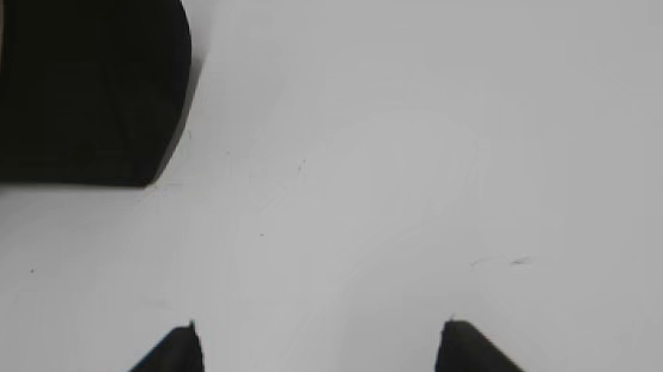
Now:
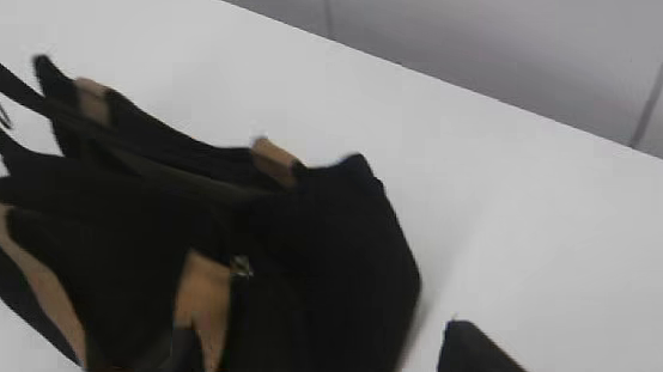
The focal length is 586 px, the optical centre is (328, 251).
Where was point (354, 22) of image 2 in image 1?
out of view
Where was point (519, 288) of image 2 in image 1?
[328, 29]
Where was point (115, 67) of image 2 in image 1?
out of view
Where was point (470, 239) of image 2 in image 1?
[279, 7]
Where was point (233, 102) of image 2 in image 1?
out of view
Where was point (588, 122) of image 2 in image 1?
out of view
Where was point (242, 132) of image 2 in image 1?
out of view
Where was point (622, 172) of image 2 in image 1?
out of view
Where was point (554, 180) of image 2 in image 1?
out of view
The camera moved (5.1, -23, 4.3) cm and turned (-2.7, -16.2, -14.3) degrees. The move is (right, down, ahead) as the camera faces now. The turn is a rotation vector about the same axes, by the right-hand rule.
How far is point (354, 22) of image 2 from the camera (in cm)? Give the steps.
Match in image 1: out of view, so can't triangulate
Depth by eye: about 68.4 cm
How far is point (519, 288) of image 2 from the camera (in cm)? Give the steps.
Match in image 1: (328, 29)
Lens distortion: small
Corrected for the turn = (328, 29) rotated by (2.7, 16.2, 14.3) degrees = (562, 13)
Shift in y = 13 - 288 = -275 px
Pixels from centre = 13 - 251 = -238 px
Depth = (focal length * move down - pixels from centre * move ahead) / shift = (586 * (-23) - (-238) * 4.3) / (-275) = (-13478 - (-1023.4)) / (-275) = -12454.6 / (-275) = 45.3 cm
